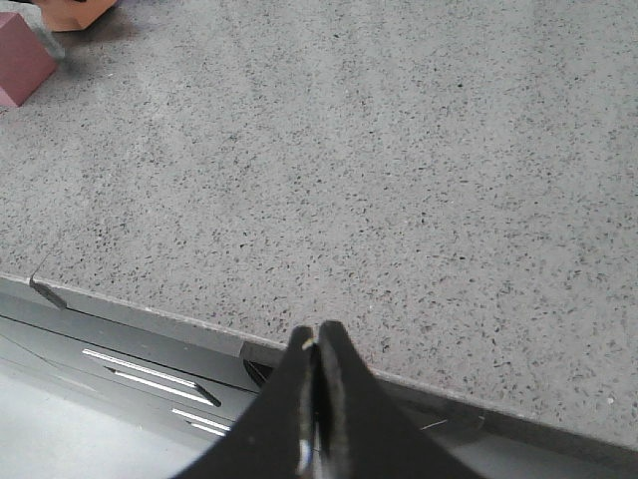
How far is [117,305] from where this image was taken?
0.304m

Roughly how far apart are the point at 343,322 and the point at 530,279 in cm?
9.8

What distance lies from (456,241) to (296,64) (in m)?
0.218

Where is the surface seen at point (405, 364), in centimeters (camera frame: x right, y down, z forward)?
(4.4, 6.7, 24.0)

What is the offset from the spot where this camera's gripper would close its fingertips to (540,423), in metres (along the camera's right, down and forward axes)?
(0.094, 0.052, 0.096)

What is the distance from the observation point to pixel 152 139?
390 mm

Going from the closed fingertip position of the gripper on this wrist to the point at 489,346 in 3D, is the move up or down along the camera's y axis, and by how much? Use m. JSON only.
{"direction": "down", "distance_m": 0.025}

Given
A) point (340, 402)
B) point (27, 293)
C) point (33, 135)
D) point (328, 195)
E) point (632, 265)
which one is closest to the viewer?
point (340, 402)

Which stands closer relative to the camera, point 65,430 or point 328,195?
point 328,195

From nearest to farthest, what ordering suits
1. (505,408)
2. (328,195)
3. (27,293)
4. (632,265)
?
1. (505,408)
2. (632,265)
3. (328,195)
4. (27,293)

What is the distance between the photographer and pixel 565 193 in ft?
0.916

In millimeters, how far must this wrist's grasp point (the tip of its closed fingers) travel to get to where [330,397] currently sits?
30

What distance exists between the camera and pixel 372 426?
7.3cm

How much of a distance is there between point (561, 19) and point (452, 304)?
0.255 m

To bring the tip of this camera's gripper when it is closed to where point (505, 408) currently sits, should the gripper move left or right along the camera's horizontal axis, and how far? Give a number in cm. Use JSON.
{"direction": "right", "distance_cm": 8.1}

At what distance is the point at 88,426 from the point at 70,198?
37.30 inches

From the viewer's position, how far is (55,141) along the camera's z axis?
16.39 inches

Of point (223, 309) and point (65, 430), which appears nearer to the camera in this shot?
point (223, 309)

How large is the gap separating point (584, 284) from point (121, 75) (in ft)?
1.356

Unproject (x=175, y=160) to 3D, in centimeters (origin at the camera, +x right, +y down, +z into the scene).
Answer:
(-10.5, -5.1, 36.9)

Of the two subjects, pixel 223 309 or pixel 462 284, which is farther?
pixel 223 309

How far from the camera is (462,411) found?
23.1 cm

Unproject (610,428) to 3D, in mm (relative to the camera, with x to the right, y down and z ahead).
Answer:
(123, 83, 206)

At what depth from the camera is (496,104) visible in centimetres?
33.2

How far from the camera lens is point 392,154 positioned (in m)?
0.326

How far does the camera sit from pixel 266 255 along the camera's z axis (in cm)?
29.8

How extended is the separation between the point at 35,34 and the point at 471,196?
1.504ft
